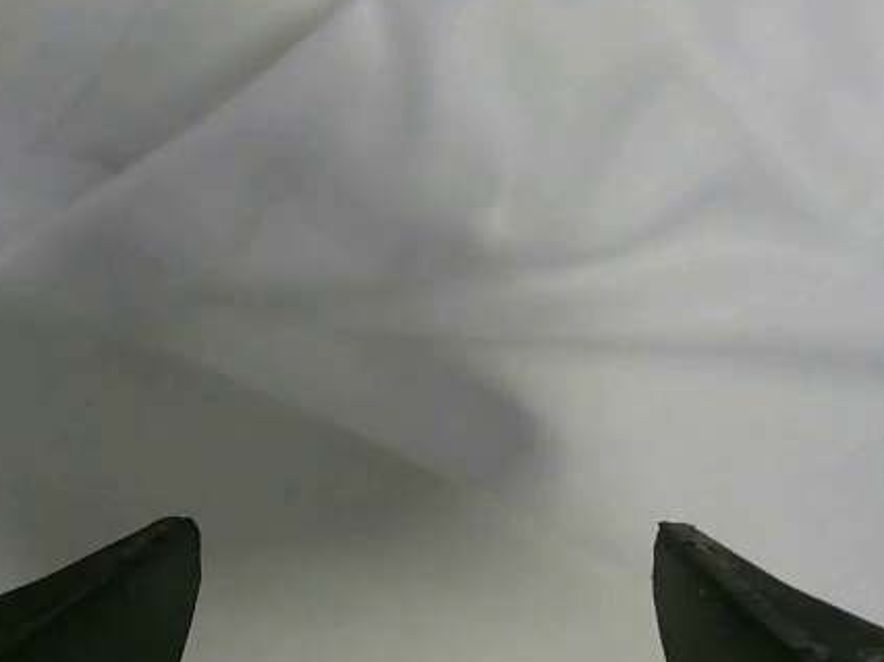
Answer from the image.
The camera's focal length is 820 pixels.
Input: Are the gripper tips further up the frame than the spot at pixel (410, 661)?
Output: Yes
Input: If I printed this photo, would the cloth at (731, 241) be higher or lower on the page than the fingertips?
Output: Higher
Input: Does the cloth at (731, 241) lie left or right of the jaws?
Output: Right
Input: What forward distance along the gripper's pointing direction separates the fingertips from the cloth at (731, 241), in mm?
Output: Approximately 62 mm
